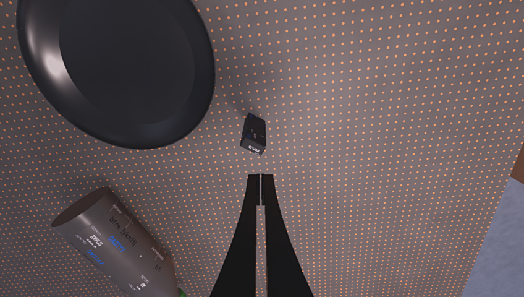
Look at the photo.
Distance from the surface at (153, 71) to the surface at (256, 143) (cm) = 12.7
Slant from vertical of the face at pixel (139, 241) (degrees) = 8
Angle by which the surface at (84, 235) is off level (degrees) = 20
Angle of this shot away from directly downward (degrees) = 26
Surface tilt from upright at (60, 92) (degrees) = 60
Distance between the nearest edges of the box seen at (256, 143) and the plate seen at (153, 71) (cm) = 3.8
